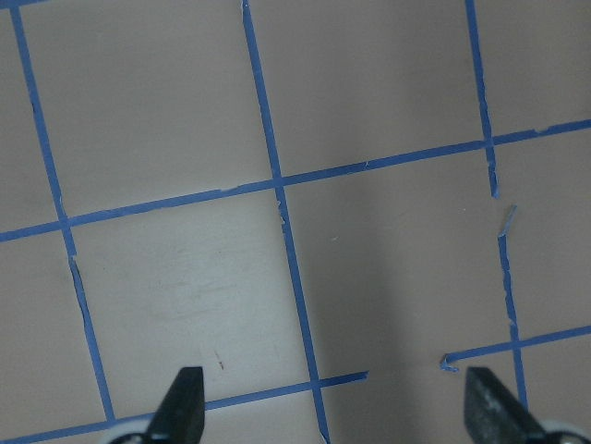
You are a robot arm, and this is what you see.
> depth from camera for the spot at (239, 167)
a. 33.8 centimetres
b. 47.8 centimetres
b. 47.8 centimetres
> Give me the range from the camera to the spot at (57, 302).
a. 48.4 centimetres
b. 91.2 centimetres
a. 48.4 centimetres
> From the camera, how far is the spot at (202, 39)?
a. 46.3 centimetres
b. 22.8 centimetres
a. 46.3 centimetres
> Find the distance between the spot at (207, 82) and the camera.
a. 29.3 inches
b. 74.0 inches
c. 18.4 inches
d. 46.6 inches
c. 18.4 inches
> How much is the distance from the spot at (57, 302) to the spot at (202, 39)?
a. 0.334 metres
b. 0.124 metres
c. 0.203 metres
a. 0.334 metres
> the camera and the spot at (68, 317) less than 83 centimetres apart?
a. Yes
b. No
a. Yes
